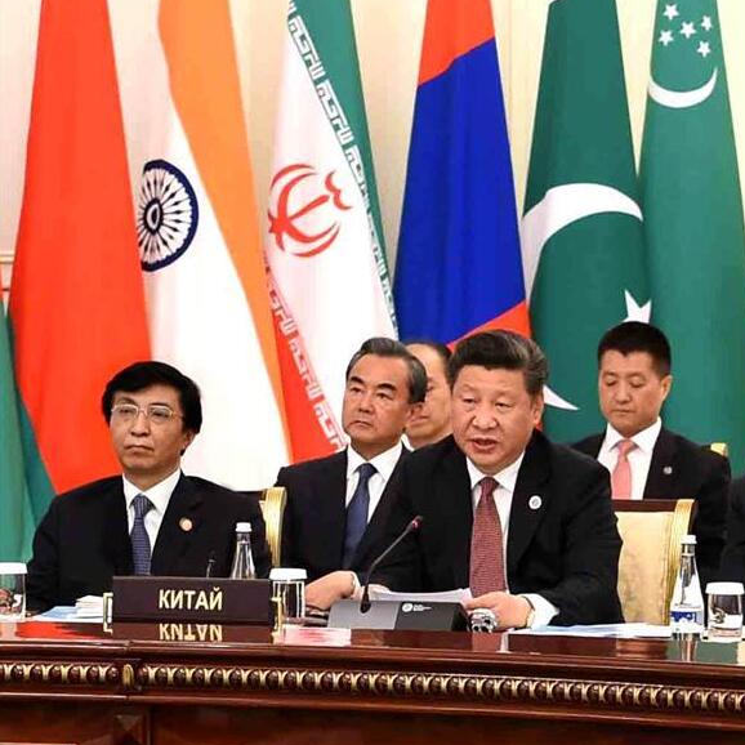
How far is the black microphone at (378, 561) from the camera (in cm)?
731.6
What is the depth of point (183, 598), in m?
6.930
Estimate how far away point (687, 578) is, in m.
7.219
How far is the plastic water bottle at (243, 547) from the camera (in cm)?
777.1
